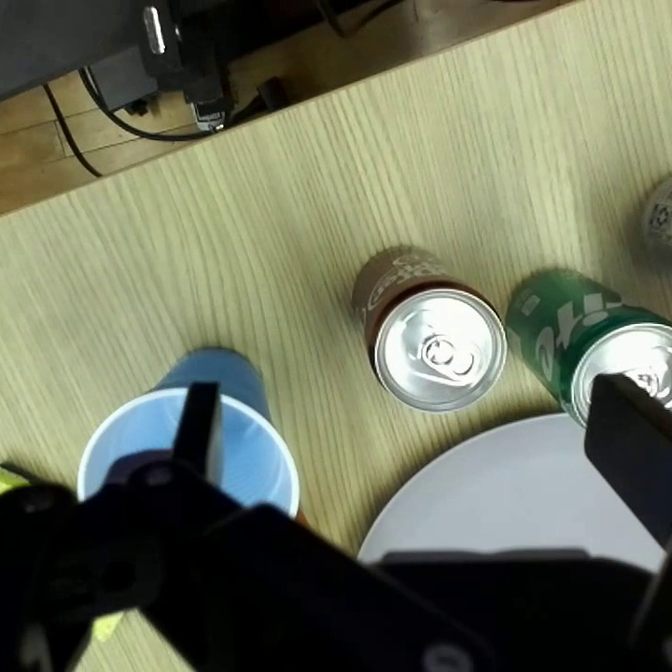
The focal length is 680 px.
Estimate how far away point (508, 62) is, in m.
0.350
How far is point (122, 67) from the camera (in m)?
1.064
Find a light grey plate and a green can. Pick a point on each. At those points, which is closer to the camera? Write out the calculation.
Light grey plate: at (504, 495), depth ≈ 40.9 cm
Green can: at (547, 321), depth ≈ 32.4 cm
Comparison: 32.4 < 40.9
Closer: green can
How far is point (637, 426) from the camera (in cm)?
13.9
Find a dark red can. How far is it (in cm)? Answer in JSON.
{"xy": [439, 350], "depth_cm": 27.6}
